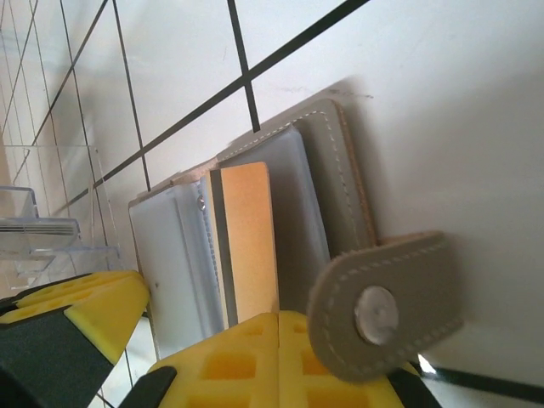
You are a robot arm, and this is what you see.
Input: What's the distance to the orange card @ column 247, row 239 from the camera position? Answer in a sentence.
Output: The distance from the camera to the orange card @ column 247, row 239 comes out to 107 millimetres.
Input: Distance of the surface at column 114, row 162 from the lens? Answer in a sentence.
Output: The camera sees the surface at column 114, row 162 at a depth of 230 millimetres.
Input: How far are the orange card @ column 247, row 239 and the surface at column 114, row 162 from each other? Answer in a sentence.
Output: A straight line from the orange card @ column 247, row 239 to the surface at column 114, row 162 would be 165 millimetres long.
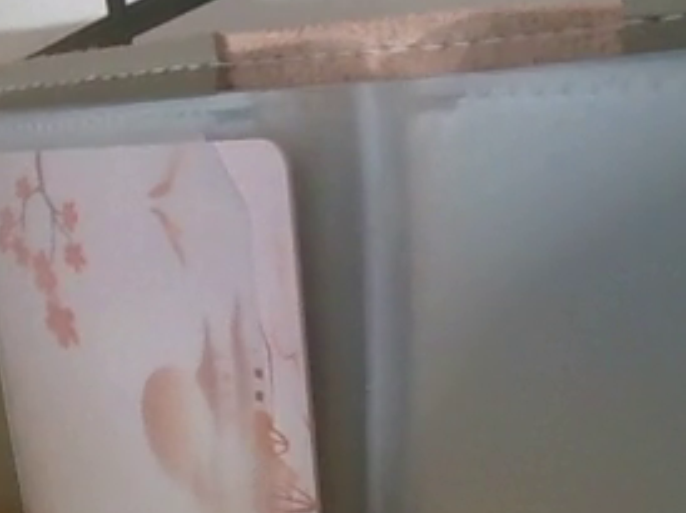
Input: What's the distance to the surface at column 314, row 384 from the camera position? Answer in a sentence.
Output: The distance from the camera to the surface at column 314, row 384 comes out to 89 millimetres.
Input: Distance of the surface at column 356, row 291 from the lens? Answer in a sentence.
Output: The camera sees the surface at column 356, row 291 at a depth of 85 millimetres.
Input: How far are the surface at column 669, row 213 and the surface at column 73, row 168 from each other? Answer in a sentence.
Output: A straight line from the surface at column 669, row 213 to the surface at column 73, row 168 would be 63 millimetres long.
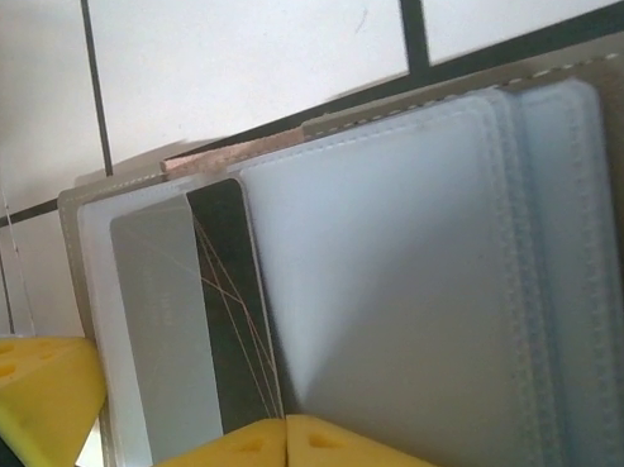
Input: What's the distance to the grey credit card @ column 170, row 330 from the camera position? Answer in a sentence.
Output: The distance from the camera to the grey credit card @ column 170, row 330 comes out to 116 millimetres.
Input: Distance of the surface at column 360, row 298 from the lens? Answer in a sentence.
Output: The camera sees the surface at column 360, row 298 at a depth of 81 millimetres.
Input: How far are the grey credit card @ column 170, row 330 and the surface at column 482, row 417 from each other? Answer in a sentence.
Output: A straight line from the grey credit card @ column 170, row 330 to the surface at column 482, row 417 would be 73 millimetres long.
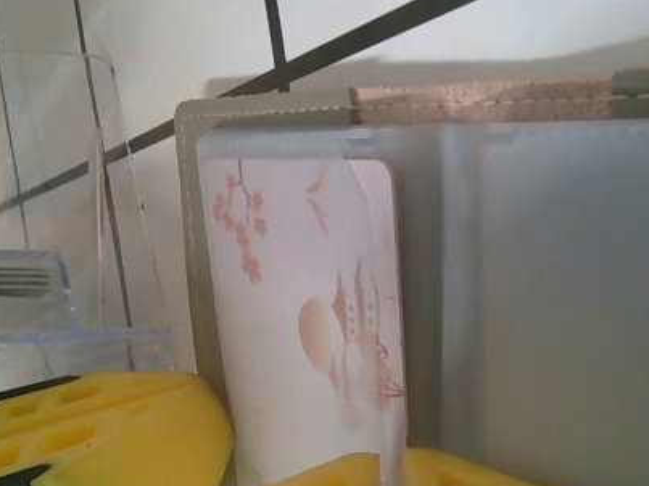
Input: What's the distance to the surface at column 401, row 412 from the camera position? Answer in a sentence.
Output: The distance from the camera to the surface at column 401, row 412 comes out to 92 millimetres.
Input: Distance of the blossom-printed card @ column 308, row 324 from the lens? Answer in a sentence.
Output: The camera sees the blossom-printed card @ column 308, row 324 at a depth of 107 millimetres.
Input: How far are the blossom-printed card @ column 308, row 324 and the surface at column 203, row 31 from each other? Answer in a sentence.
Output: A straight line from the blossom-printed card @ column 308, row 324 to the surface at column 203, row 31 would be 75 millimetres long.
